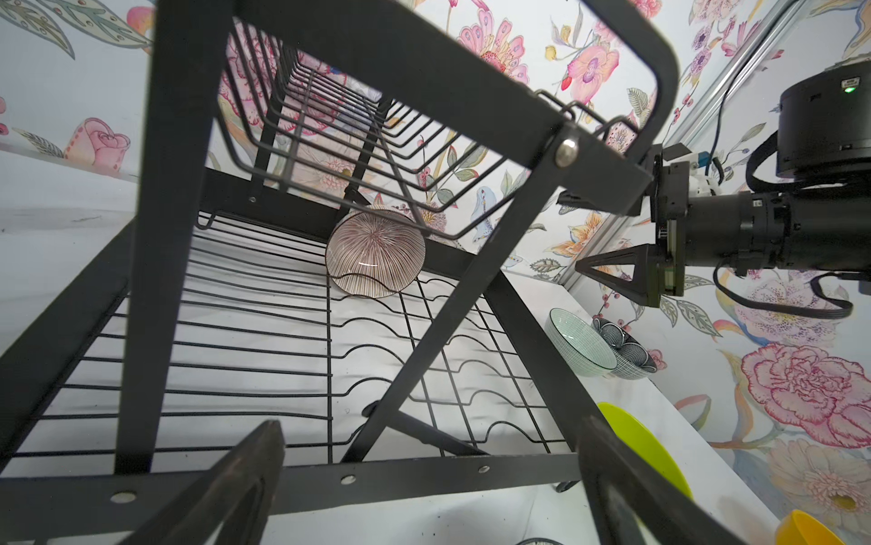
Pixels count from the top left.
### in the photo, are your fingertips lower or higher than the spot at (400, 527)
The fingertips are higher in the photo.

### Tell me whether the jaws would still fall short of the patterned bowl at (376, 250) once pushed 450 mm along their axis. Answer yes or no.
no

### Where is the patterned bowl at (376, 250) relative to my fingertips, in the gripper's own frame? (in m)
The gripper should go 0.07 m to the left, 0.07 m down and 0.30 m forward.

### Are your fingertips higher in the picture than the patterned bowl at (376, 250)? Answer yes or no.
No.

